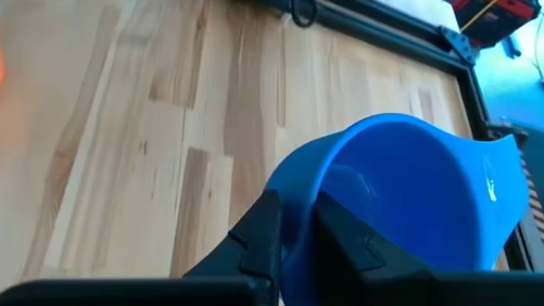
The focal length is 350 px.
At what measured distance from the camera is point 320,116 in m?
0.408

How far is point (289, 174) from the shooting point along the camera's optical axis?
4.34 inches

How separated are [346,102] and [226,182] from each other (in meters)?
0.197

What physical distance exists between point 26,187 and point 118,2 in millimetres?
207

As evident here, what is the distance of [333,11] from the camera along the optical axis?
475mm

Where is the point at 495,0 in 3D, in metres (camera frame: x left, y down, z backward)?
(-1.345, -0.920, -2.129)

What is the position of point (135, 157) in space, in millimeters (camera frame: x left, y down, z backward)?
(117, 4, -295)

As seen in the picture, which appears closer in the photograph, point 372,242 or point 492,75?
point 372,242

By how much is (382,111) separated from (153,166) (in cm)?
30.0

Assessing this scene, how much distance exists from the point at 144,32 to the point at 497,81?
2.758m

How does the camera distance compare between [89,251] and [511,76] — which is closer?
[89,251]

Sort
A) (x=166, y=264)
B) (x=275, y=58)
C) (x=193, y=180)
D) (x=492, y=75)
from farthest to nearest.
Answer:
1. (x=492, y=75)
2. (x=275, y=58)
3. (x=193, y=180)
4. (x=166, y=264)

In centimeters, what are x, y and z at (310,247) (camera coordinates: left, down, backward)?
(-0.9, 2.4, -8.9)

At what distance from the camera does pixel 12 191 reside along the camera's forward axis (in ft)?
0.805

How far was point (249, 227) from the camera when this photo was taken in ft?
0.255

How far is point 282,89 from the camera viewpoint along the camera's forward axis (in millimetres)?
399

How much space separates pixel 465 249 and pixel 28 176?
280 mm

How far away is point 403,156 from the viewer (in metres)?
0.137

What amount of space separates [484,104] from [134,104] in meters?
0.496

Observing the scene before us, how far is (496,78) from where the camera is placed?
98.14 inches

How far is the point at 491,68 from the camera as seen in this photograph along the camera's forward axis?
2519 millimetres

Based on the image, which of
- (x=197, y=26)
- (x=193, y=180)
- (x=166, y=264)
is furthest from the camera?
(x=197, y=26)

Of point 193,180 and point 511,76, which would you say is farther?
point 511,76
